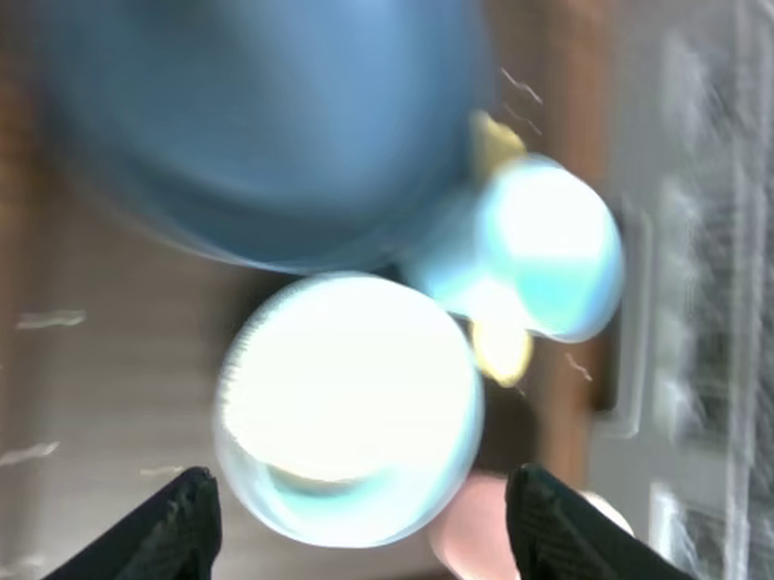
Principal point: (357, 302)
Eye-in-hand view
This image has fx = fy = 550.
1. Estimate the light blue cup's position minus the fingertip point, component-wise along the camera axes x right, y down, z forward, in m.
(0.095, -0.059, 0.177)
